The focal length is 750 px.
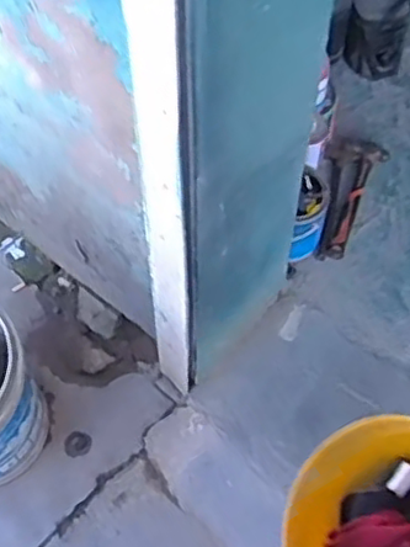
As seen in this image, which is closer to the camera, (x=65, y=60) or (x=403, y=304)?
(x=65, y=60)

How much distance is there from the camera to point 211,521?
1431 mm

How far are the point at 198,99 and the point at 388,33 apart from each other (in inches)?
44.98

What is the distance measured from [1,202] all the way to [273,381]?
712mm

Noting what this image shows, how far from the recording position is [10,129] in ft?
4.410

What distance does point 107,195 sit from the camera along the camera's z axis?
4.137ft

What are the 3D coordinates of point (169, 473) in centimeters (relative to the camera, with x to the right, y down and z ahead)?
(-7.2, 40.4, 149.2)

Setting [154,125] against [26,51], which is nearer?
[154,125]

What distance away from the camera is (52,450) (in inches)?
59.27

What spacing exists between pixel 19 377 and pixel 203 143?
20.93 inches

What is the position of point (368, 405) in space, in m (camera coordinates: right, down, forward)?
(0.330, 0.268, 1.504)

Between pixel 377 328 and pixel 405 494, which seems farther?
pixel 377 328

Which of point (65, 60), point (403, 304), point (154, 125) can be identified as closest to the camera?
point (154, 125)

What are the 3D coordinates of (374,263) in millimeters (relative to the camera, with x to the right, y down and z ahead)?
(379, -22, 1681)

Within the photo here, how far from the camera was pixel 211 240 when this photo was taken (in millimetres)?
1146

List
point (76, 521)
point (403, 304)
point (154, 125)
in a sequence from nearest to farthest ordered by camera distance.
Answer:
point (154, 125) → point (76, 521) → point (403, 304)

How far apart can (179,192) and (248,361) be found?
638 mm

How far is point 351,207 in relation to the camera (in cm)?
174.2

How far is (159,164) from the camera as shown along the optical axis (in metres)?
0.987

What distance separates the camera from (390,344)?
5.167ft

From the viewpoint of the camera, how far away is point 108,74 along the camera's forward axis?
3.233ft

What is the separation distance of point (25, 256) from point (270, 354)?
0.610 m

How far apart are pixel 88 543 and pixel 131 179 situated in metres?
0.735
